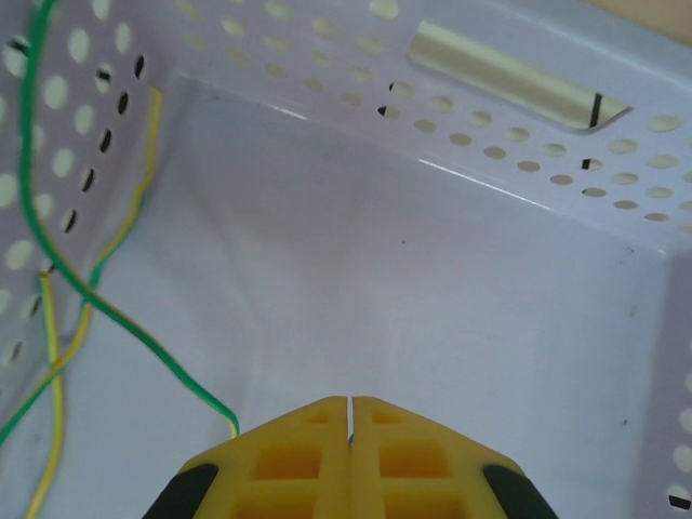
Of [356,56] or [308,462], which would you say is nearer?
[308,462]

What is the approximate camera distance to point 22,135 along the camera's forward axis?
0.344 feet

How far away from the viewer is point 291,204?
6.78 inches

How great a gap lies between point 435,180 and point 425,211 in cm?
1.5

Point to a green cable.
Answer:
(135, 331)

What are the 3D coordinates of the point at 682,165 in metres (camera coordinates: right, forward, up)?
(0.119, 0.148, 0.034)

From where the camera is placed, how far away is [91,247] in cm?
15.7

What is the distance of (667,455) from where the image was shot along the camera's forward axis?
172mm

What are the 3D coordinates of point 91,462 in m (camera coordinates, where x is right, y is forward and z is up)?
(-0.089, 0.149, -0.070)

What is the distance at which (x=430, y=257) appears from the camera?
0.18 m

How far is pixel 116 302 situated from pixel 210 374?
1.72 inches

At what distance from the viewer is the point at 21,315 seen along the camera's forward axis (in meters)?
0.14

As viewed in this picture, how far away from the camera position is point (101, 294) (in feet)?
0.51

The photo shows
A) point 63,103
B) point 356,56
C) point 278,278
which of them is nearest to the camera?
point 63,103

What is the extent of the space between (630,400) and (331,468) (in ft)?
0.59

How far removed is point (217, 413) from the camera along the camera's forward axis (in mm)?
158

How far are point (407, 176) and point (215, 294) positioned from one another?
0.09 metres

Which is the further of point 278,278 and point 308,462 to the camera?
point 278,278
